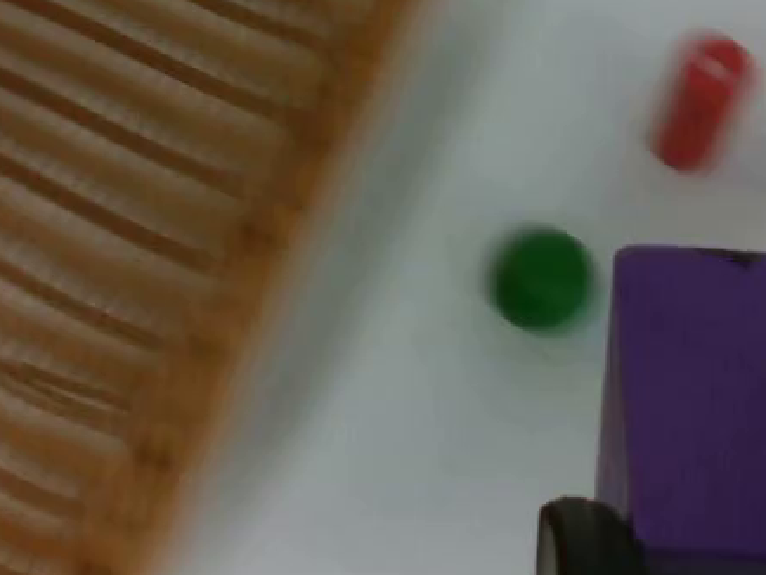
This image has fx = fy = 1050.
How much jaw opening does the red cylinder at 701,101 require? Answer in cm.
Approx. 3.0 centimeters
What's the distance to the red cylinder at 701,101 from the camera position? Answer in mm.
Approx. 432 millimeters
